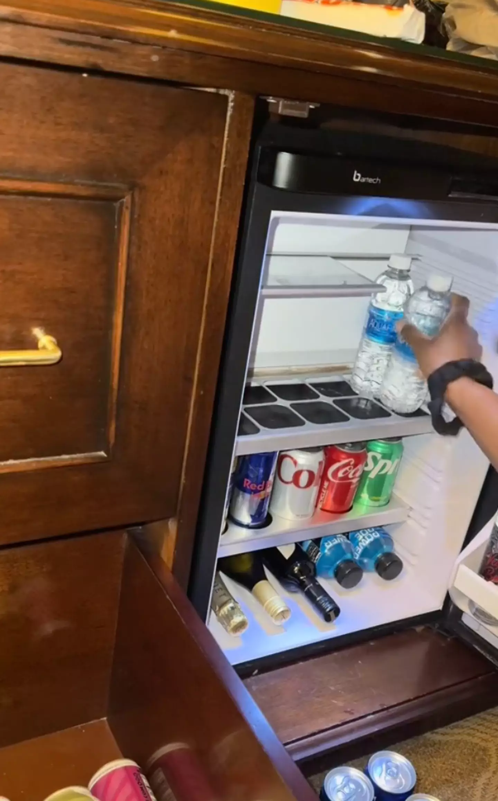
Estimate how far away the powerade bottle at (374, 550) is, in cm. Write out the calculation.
Edges: (365, 528), (388, 580)
Real size ≈ 10.9 cm
Apparent size = √((388 − 365)² + (580 − 528)²) = 57 px
Focal length ≈ 700 px
Distance from the camera = focal length × real size ÷ apparent size = 700 × 10.9 ÷ 57 = 133.9 cm
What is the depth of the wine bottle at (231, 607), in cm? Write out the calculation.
Edges: (215, 573), (246, 628)
Real size ≈ 10.0 cm
Apparent size = √((246 − 215)² + (628 − 573)²) = 63 px
Distance from the camera = focal length × real size ÷ apparent size = 700 × 10.0 ÷ 63 = 111.1 cm
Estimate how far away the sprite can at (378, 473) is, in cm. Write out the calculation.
Edges: (387, 439), (371, 508)
Real size ≈ 13.0 cm
Apparent size = √((387 − 371)² + (508 − 439)²) = 71 px
Distance from the camera = focal length × real size ÷ apparent size = 700 × 13.0 ÷ 71 = 128.2 cm
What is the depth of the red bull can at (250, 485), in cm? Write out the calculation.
Edges: (258, 453), (245, 527)
Real size ≈ 12.2 cm
Apparent size = √((258 − 245)² + (527 − 453)²) = 75 px
Distance from the camera = focal length × real size ÷ apparent size = 700 × 12.2 ÷ 75 = 113.9 cm
